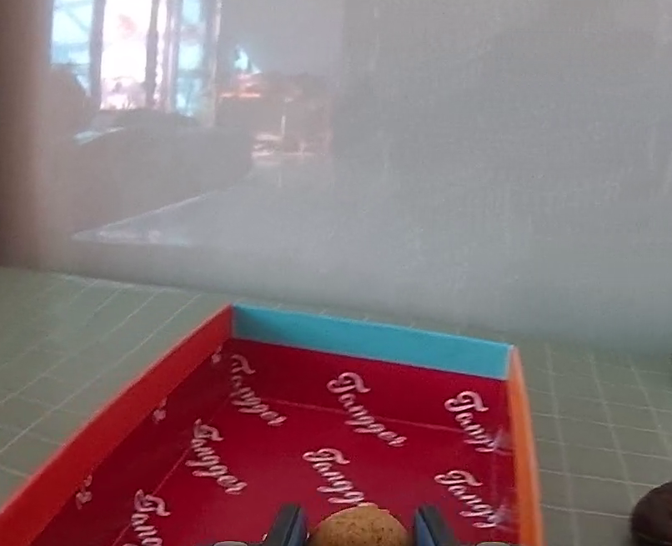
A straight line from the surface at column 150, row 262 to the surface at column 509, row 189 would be 34.7 cm long.
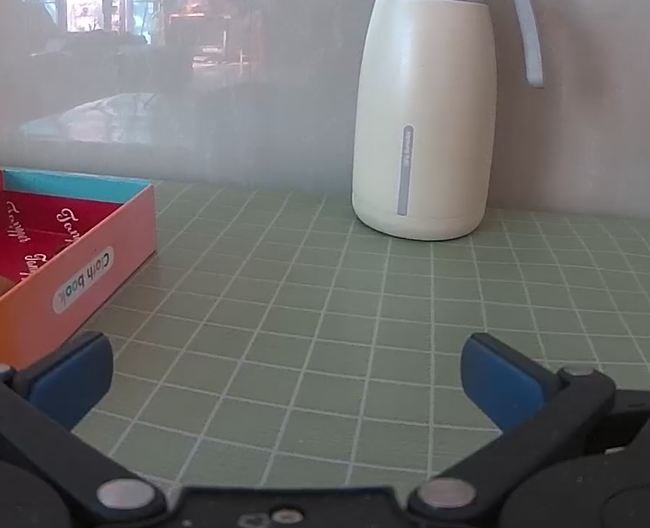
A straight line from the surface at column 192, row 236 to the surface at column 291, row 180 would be 17.8 cm long.
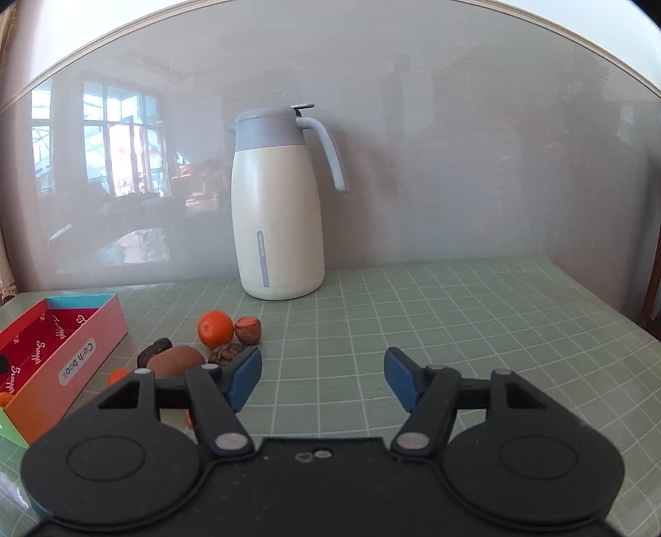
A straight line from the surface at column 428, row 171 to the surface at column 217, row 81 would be 39.0 cm long.
